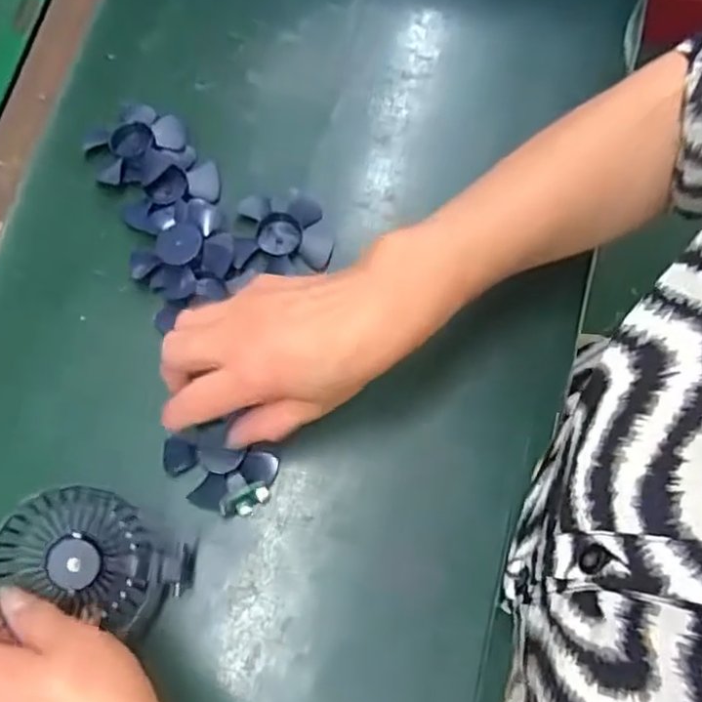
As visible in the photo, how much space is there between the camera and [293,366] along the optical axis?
322 mm

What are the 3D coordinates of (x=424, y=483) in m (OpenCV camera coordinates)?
(0.045, 0.086, 0.414)

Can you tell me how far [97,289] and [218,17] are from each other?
0.236 meters

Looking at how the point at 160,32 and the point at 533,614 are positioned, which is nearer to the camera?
the point at 533,614

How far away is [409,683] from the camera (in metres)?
0.370

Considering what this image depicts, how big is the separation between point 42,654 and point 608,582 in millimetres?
251

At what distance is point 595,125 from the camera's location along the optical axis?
1.274 ft

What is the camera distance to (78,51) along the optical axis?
48.5cm

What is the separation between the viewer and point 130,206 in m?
0.445

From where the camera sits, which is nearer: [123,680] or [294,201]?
[123,680]

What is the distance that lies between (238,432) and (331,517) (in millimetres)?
85

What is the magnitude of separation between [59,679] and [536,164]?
35.6cm

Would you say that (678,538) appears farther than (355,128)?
No

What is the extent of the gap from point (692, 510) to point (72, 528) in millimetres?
304

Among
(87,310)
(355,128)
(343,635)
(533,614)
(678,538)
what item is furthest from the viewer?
(355,128)

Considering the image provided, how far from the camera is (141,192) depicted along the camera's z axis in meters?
0.450

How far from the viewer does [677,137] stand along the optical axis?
14.74 inches

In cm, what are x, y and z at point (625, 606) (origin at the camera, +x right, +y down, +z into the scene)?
(10.4, 9.9, 25.5)

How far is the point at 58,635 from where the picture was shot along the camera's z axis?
0.285 metres

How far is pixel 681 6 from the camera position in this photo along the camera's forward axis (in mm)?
1152

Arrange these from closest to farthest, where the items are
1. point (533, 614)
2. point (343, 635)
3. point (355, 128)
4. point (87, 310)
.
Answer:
point (533, 614) → point (343, 635) → point (87, 310) → point (355, 128)

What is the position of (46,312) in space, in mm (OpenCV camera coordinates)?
(-206, -25, 417)

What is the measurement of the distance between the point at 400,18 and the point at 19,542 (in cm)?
45.6
